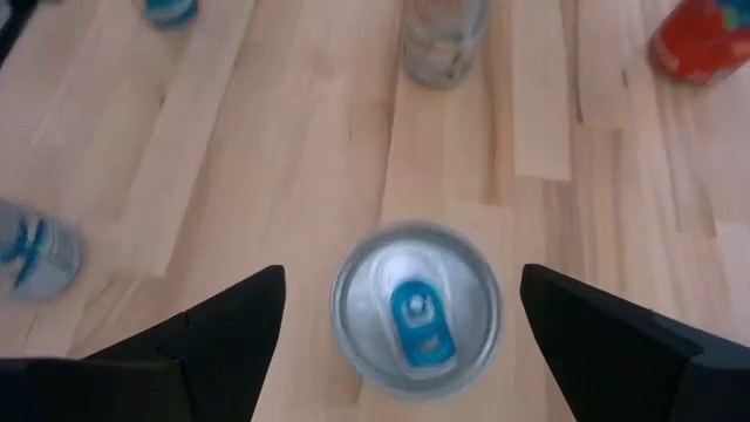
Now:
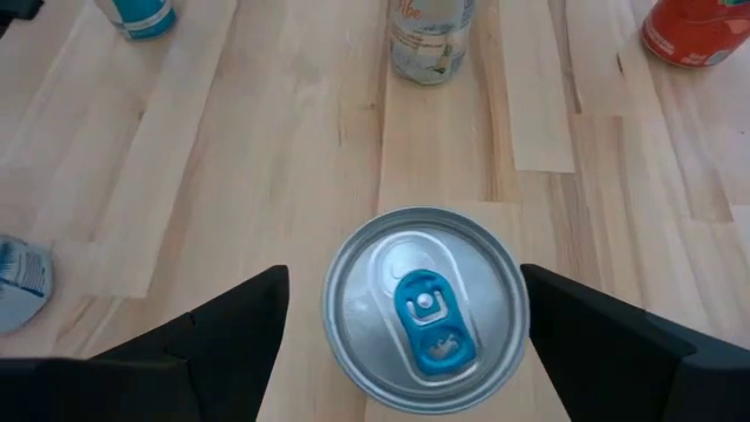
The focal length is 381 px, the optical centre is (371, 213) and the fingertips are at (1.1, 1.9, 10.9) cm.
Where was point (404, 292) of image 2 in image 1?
[399, 297]
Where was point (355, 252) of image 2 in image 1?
[360, 259]
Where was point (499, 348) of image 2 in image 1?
[477, 347]
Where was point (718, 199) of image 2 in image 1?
[705, 215]
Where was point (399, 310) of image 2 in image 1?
[394, 311]
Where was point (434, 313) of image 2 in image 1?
[422, 316]
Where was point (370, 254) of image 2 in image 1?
[373, 261]
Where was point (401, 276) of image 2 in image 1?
[397, 282]
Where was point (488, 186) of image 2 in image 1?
[487, 190]
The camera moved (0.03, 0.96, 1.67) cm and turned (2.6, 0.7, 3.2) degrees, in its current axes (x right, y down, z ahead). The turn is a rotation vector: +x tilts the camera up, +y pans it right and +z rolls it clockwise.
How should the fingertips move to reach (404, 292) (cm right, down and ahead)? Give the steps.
In image 1: (399, 297)
Lens distortion: small
With the camera's turn undone = (399, 297) rotated by (-2.6, -0.7, -3.2) degrees = (400, 314)
Parallax in y = 314 - 292 = 22 px
Pixels from centre = 314 - 213 = 101 px
Depth = (focal length · move down - pixels from centre · move ahead) / parallax = (381 · 0.96 - 101 · 1.67) / 22 = (365.76 - 168.67) / 22 = 197.09 / 22 = 9.0 cm
Right of the camera = (x - centre x) · depth / focal length = (404 - 371) · 9.0 / 381 = 0.8 cm
Down from the camera = (y - centre y) · depth / focal length = (292 - 213) · 9.0 / 381 = 1.9 cm
Offset = (right, down, depth) - fingertips = (0.8, 1.9, 9.0) - (1.1, 1.9, 10.9) = (-0.3, 0.0, -1.9) cm
Between the fingers? yes
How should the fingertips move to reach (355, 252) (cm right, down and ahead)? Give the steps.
In image 1: (360, 259)
Lens distortion: small
With the camera's turn undone = (360, 259) rotated by (-2.6, -0.7, -3.2) degrees = (358, 277)
Parallax in y = 277 - 252 = 25 px
Pixels from centre = 277 - 213 = 64 px
Depth = (focal length · move down - pixels from centre · move ahead) / parallax = (381 · 0.96 - 64 · 1.67) / 25 = (365.76 - 106.88) / 25 = 258.88 / 25 = 10.4 cm
Right of the camera = (x - centre x) · depth / focal length = (355 - 371) · 10.4 / 381 = -0.4 cm
Down from the camera = (y - centre y) · depth / focal length = (252 - 213) · 10.4 / 381 = 1.1 cm
Offset = (right, down, depth) - fingertips = (-0.4, 1.1, 10.4) - (1.1, 1.9, 10.9) = (-1.5, -0.8, -0.5) cm
Between the fingers? yes
